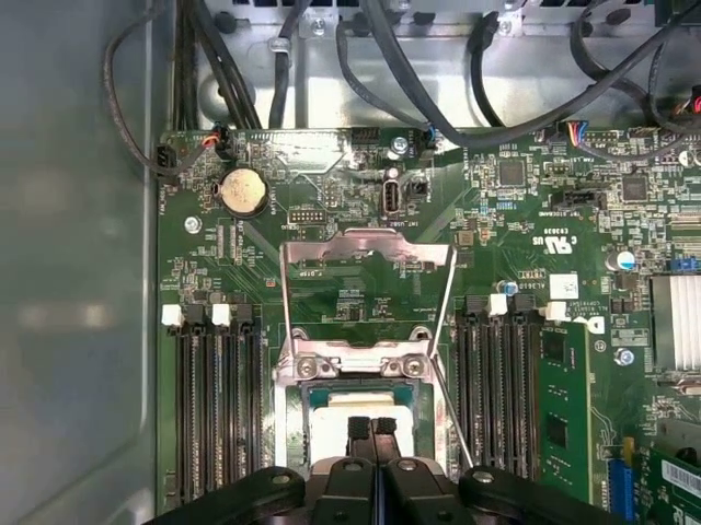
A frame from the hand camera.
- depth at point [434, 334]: 7.7 inches
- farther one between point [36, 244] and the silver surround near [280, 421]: the silver surround near [280, 421]
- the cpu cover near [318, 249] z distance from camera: 7.4 inches
